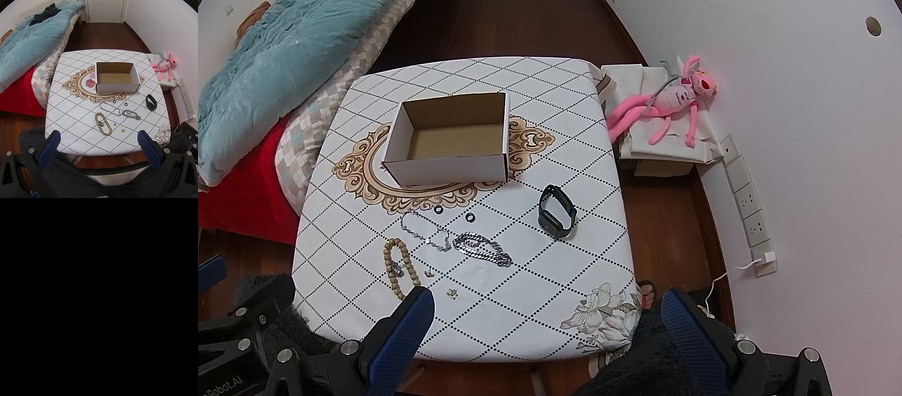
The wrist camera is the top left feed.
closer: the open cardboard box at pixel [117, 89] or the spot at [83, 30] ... The open cardboard box at pixel [117, 89]
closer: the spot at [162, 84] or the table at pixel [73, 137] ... The table at pixel [73, 137]
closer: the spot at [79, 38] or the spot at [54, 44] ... The spot at [54, 44]
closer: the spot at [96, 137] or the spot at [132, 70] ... The spot at [96, 137]
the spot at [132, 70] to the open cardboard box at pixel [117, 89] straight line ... 129 mm
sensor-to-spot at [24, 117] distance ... 797 mm
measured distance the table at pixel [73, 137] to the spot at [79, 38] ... 1596 mm
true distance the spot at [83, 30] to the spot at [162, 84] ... 1696 mm
